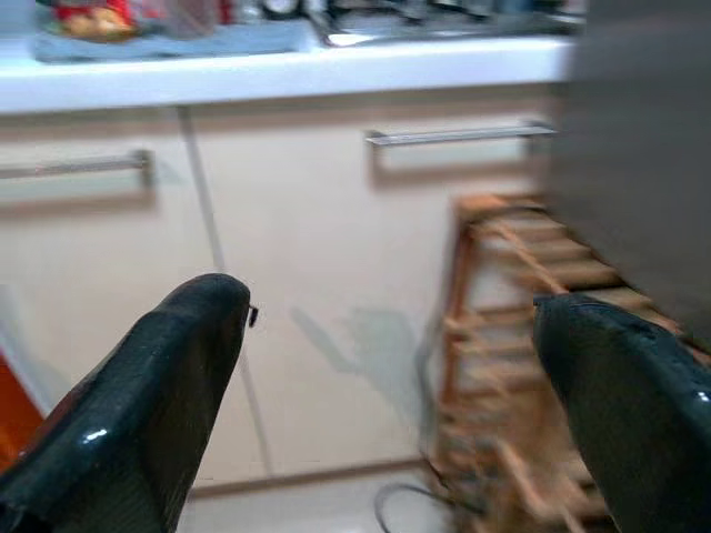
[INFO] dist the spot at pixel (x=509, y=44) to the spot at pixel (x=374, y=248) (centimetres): 26.7
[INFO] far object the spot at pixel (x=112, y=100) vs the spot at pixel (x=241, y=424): spot at pixel (x=241, y=424)
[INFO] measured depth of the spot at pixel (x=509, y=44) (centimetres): 45.0
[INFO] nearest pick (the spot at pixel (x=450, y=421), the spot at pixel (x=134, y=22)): spot at pixel (x=134, y=22)
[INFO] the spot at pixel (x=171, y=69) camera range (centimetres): 42.6
